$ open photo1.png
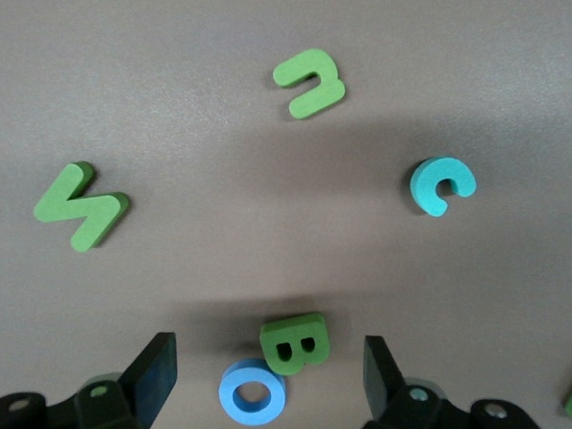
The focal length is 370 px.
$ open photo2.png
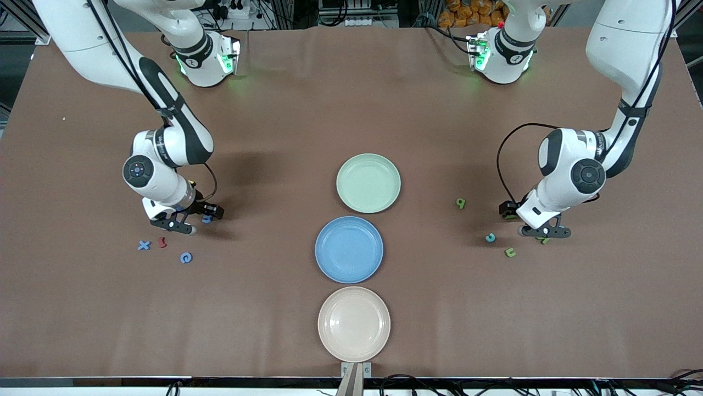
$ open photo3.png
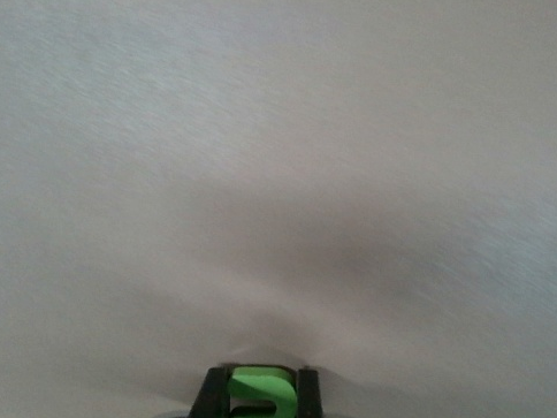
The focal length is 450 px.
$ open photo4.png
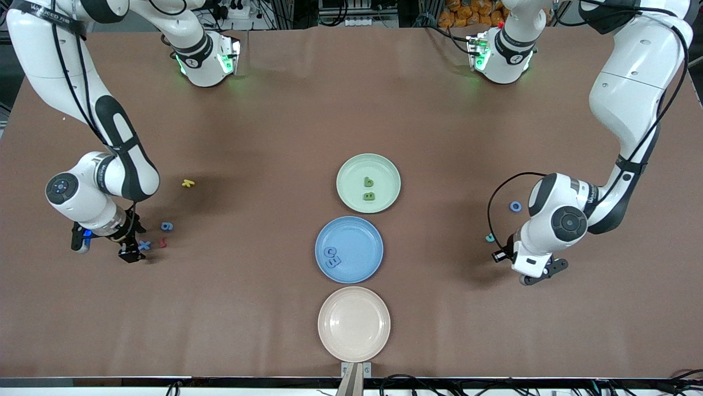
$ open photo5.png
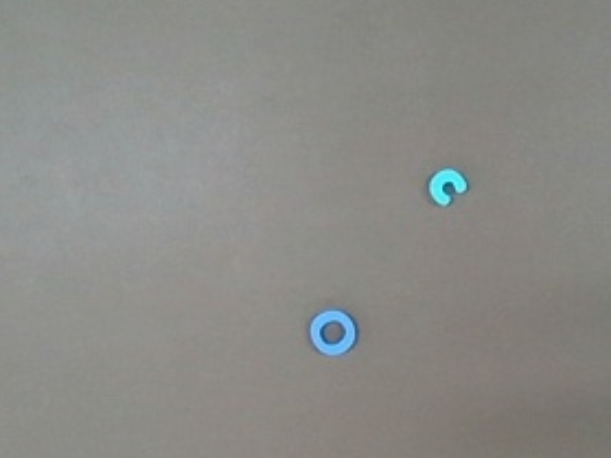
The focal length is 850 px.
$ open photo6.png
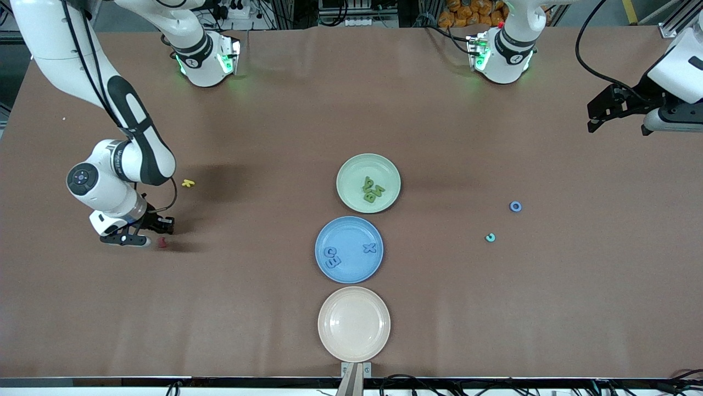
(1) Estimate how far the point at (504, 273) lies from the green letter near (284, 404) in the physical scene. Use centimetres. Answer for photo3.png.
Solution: 8.7
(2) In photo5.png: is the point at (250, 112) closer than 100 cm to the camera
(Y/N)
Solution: Y.
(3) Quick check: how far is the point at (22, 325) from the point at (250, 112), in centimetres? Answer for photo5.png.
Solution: 23.2
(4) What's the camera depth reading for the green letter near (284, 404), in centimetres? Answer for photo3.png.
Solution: 14.8
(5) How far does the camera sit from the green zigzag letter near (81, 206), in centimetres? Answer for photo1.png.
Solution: 16.4
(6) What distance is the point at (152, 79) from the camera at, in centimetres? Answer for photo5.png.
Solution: 62.8
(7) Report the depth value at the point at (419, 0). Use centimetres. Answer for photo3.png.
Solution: 14.2
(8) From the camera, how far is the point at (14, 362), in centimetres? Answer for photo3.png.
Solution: 15.9
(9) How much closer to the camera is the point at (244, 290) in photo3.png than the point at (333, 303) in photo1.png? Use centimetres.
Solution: 2.3
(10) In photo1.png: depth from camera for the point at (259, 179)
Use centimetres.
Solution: 16.5
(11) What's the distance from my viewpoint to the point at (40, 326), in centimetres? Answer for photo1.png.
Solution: 18.4
